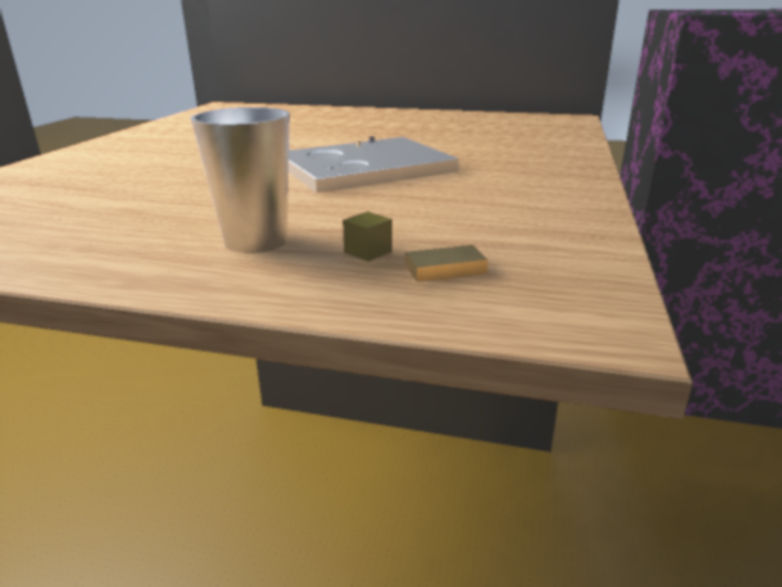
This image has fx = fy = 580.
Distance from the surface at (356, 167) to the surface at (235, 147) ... 27.4 centimeters
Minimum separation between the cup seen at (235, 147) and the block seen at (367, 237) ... 5.6 centimeters
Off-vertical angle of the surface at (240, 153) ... 6 deg
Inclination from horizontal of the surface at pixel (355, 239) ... 90 deg
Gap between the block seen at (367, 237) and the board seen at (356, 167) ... 16.9 centimeters
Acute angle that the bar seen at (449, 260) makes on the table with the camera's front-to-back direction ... 76 deg
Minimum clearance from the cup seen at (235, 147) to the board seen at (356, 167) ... 12.4 centimeters
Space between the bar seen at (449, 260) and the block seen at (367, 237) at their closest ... 2.8 centimeters
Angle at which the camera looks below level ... 27 deg
